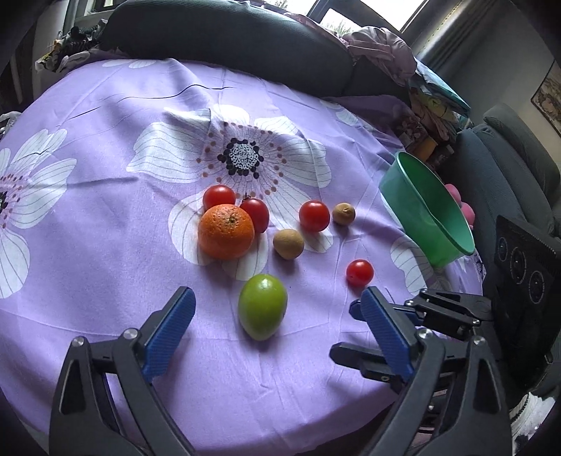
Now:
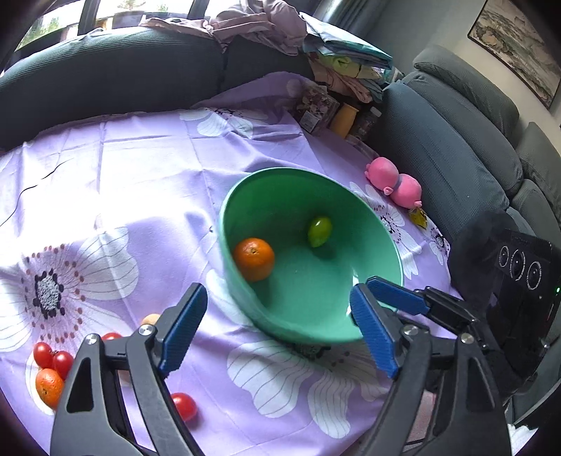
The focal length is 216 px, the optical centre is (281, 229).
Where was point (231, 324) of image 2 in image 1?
[395, 224]
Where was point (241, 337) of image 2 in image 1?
[403, 232]
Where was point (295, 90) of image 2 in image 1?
[397, 113]
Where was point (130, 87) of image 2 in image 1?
[282, 62]
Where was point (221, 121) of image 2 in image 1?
[353, 116]
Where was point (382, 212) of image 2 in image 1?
hidden
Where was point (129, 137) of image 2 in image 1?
[288, 98]
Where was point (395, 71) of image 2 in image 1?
[468, 119]
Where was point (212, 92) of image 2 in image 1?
[338, 93]
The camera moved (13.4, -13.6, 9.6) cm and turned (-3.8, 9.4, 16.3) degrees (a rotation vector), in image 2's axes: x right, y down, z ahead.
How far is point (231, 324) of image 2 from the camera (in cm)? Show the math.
In image 1: (395, 224)
Lens distortion: too large to triangulate
Estimated depth: about 16.4 cm
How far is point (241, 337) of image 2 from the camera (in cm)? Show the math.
In image 1: (403, 232)
Lens distortion: too large to triangulate
Estimated depth: about 15.7 cm
